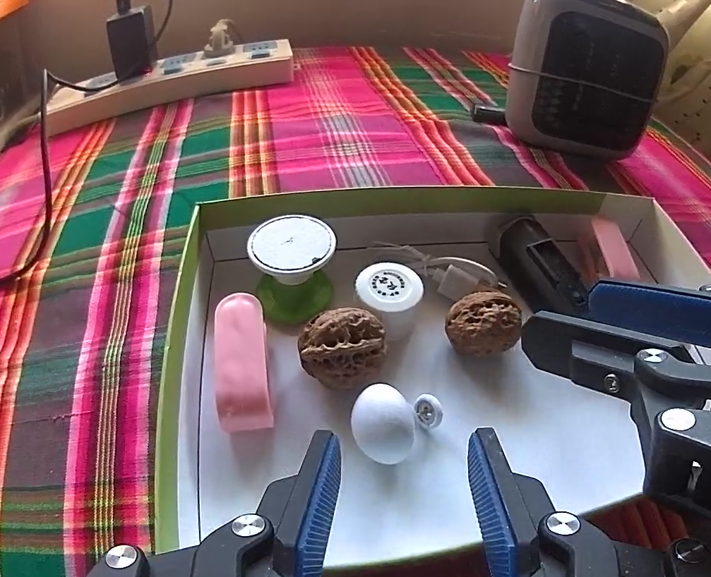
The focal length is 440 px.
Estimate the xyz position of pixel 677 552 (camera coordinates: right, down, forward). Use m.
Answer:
(0.059, 0.048, 0.053)

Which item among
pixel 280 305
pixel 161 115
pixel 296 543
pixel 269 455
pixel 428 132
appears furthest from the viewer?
pixel 161 115

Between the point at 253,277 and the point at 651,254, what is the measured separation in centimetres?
21.6

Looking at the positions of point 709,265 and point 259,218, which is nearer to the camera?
point 259,218

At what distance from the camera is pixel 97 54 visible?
444 millimetres

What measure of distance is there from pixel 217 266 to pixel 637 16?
314 millimetres

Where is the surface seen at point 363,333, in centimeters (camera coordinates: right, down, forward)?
(0.3, 1.5, 15.0)

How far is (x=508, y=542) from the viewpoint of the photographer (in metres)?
0.067

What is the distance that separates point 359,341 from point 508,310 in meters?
0.058

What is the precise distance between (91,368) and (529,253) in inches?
7.96

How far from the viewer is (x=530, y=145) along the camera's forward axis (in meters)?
0.301

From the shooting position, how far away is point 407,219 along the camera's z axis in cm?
20.2

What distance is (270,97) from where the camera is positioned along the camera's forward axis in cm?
34.2

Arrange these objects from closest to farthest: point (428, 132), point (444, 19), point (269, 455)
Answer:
1. point (269, 455)
2. point (428, 132)
3. point (444, 19)

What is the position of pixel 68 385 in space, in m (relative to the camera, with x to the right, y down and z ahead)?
(-0.127, 0.038, 0.157)

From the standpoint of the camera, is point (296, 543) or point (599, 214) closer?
point (296, 543)

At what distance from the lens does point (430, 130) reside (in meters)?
0.306

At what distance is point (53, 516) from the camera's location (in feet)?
0.390

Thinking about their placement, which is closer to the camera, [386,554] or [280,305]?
[386,554]

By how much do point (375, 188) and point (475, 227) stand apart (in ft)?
0.186

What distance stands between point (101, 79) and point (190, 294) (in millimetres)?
353

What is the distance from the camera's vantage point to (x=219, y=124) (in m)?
0.308

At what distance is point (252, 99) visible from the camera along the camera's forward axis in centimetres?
34.1
